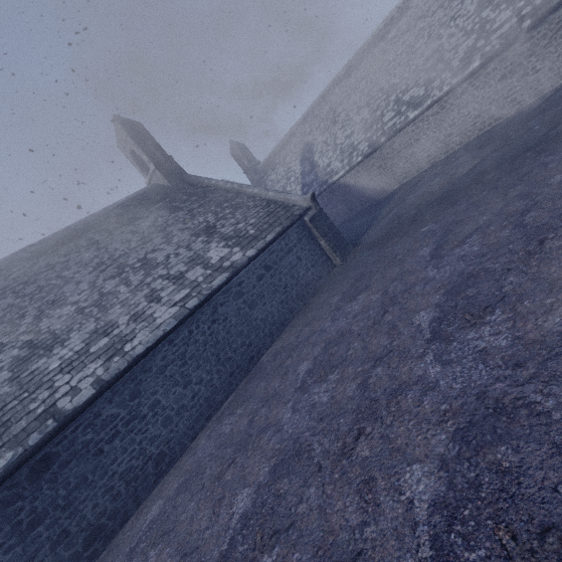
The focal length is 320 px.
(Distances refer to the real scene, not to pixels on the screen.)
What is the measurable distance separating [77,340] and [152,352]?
2.31 meters

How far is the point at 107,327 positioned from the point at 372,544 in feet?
29.9

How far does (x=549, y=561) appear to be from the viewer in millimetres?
2369

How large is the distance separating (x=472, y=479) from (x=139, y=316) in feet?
31.1

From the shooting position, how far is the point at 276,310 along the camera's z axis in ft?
39.6

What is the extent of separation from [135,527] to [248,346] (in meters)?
5.36

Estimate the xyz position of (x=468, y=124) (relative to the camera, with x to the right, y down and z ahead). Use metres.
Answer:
(9.98, -8.33, 16.40)

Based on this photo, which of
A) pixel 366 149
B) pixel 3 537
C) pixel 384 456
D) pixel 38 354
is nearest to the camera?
pixel 384 456

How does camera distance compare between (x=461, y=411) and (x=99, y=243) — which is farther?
(x=99, y=243)

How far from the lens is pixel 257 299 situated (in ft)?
38.6

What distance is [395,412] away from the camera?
186 inches

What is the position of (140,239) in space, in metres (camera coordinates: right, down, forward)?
(-5.84, -1.77, 13.59)

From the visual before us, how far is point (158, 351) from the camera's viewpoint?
9.49m

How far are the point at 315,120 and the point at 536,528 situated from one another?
28615 millimetres

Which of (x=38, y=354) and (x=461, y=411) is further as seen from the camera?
(x=38, y=354)

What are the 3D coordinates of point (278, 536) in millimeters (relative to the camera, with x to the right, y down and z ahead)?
(-32, 3496, 4408)

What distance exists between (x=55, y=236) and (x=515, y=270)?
17.0 metres

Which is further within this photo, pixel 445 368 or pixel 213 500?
pixel 213 500

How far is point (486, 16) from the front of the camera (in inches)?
578

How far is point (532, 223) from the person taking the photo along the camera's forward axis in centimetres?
621

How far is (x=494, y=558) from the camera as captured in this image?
8.57ft

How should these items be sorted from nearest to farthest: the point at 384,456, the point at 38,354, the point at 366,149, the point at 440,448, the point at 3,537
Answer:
1. the point at 440,448
2. the point at 384,456
3. the point at 3,537
4. the point at 38,354
5. the point at 366,149

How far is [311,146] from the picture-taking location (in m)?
26.3
